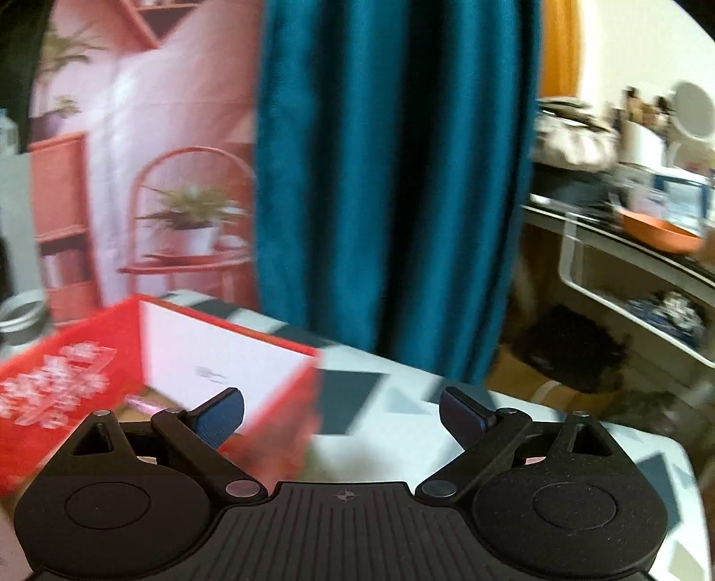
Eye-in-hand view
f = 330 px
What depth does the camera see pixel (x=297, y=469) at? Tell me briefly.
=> 273 mm, roughly.
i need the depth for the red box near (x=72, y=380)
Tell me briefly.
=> 250 mm or so.
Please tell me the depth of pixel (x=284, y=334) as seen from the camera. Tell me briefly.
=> Roughly 548 mm.
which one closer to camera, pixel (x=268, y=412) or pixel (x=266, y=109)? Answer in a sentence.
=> It's pixel (x=268, y=412).
